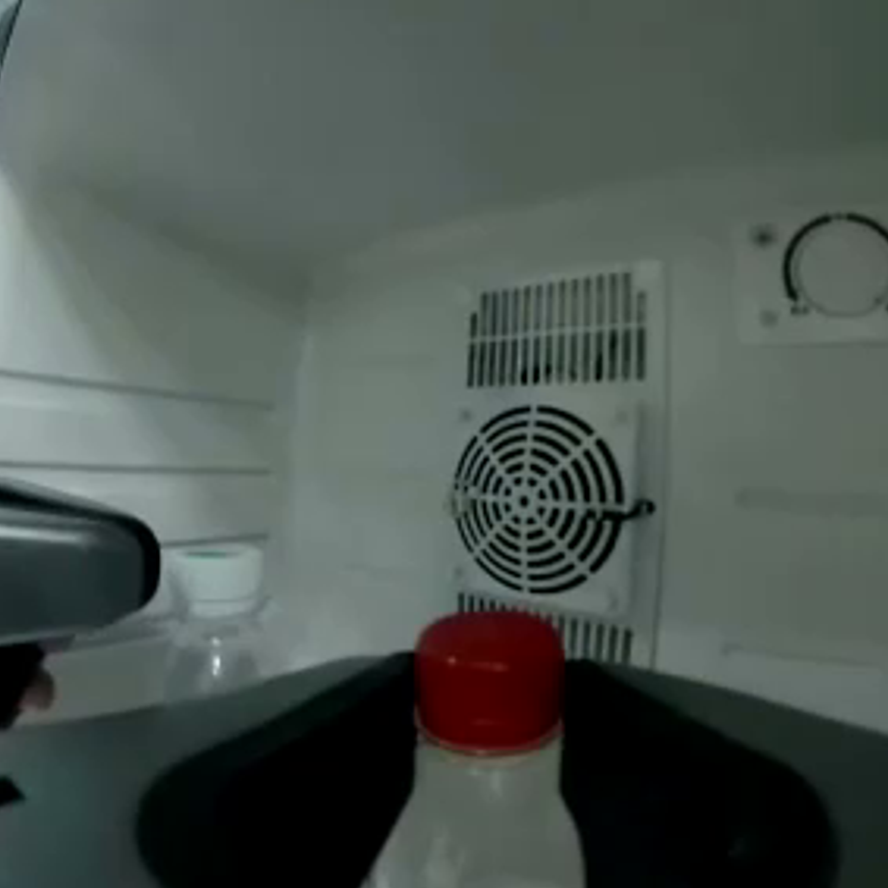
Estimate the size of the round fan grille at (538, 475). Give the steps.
Real size: about 8.0 cm
Edge pixels: (538, 406), (538, 594)
Apparent size = 594 - 406 = 188 px
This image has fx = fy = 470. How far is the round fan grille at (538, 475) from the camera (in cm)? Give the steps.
Distance from the camera = focal length * real size / apparent size = 470 * 8.0 / 188 = 20.0 cm
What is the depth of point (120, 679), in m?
0.196
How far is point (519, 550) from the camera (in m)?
0.195
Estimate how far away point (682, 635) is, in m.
0.164
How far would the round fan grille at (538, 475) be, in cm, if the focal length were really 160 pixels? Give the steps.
Distance from the camera = focal length * real size / apparent size = 160 * 8.0 / 188 = 6.8 cm
